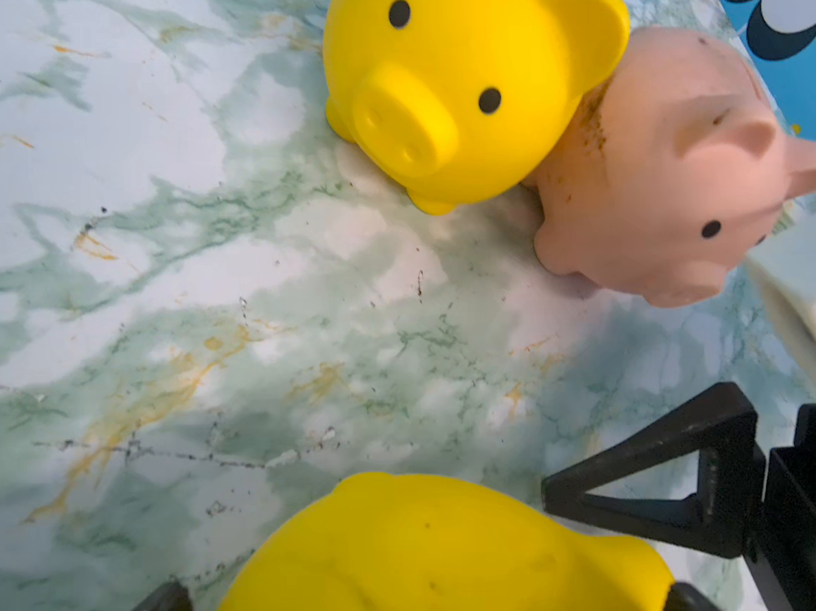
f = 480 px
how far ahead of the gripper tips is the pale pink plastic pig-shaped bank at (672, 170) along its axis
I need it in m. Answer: 0.131 m
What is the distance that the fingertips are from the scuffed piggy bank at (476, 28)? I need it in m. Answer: 0.147 m
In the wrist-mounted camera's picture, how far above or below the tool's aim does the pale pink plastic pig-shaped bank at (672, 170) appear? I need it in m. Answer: Up: 0.058 m
